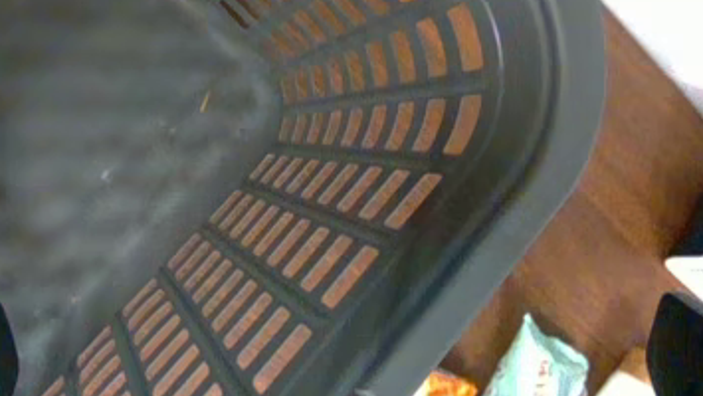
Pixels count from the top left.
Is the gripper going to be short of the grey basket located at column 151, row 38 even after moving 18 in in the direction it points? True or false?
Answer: False
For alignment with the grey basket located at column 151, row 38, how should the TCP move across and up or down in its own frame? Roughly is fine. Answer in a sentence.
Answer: Aligning the claw with the grey basket located at column 151, row 38 in the gripper's frame takes 5 in left and 3 in down.
